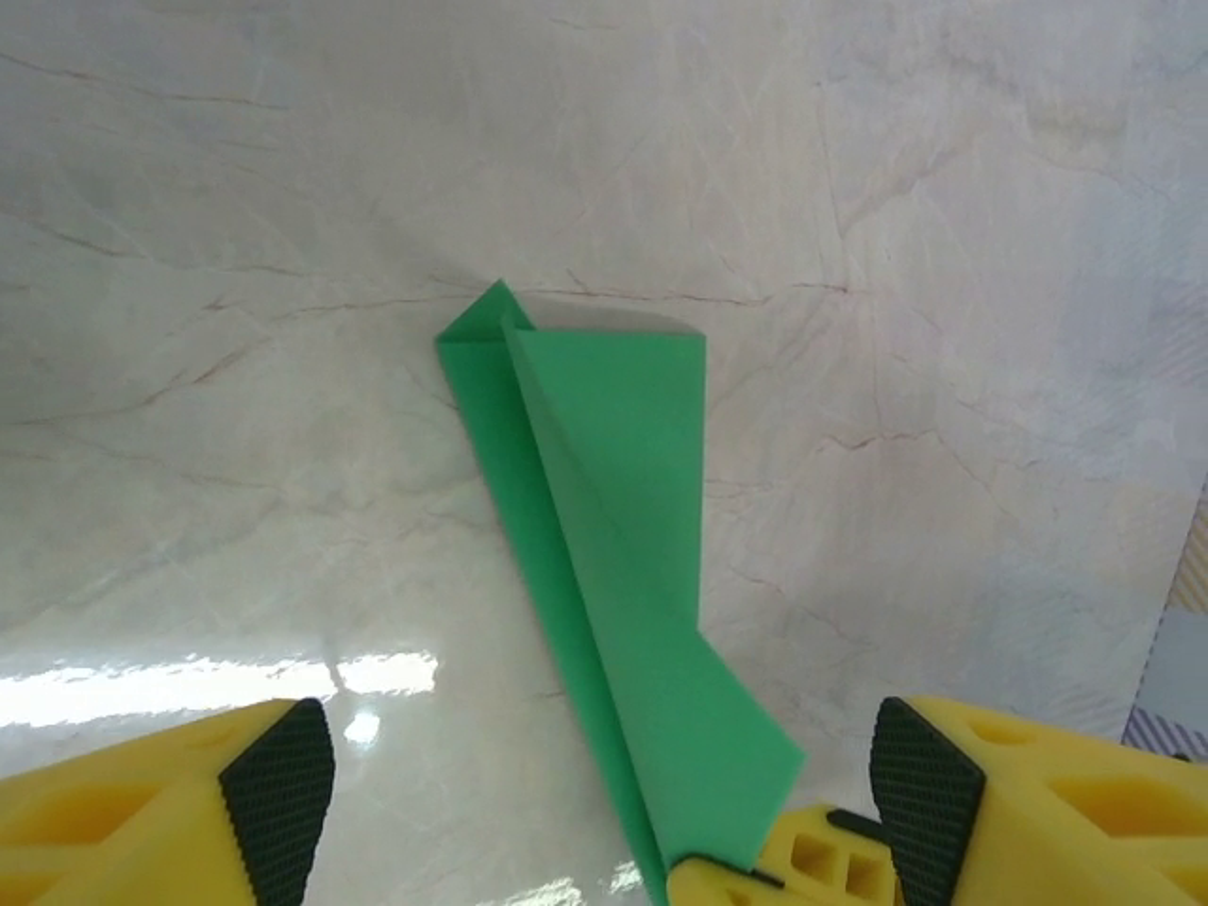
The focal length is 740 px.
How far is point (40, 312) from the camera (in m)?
0.108
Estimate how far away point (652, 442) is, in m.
0.185
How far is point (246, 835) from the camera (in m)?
0.072
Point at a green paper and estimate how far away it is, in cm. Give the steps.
Position in the image: (586, 423)
Edges: (564, 331), (760, 848)
Size in pixels = √((760 - 564)² + (848 - 331)²) = 553 px
True size ≈ 12.9 cm
Distance from the camera = focal length × true size / size in pixels = 740 × 12.9 / 553 = 17.3 cm
